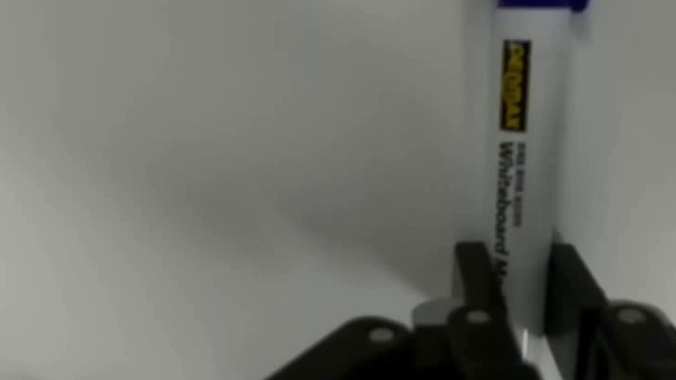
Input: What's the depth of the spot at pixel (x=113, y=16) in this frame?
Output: It's roughly 0.162 m from the lens.
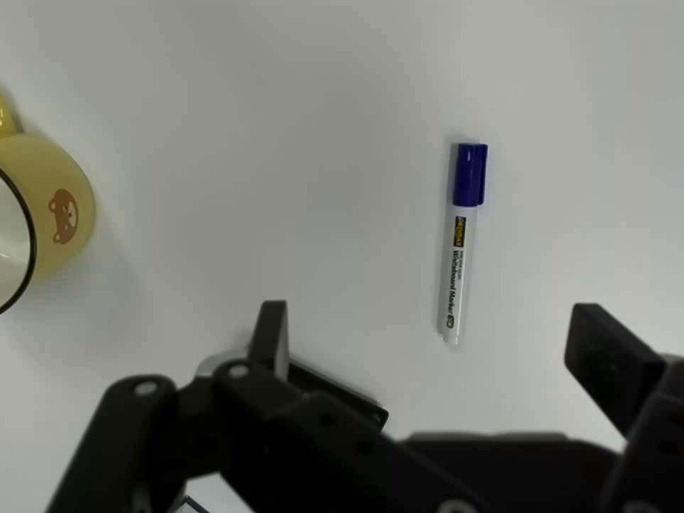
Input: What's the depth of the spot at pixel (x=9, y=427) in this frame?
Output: It's roughly 0.371 m from the lens.
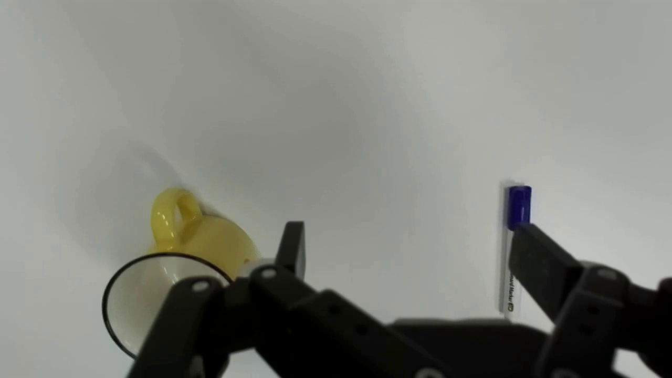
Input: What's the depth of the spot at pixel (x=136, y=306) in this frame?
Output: It's roughly 0.285 m from the lens.
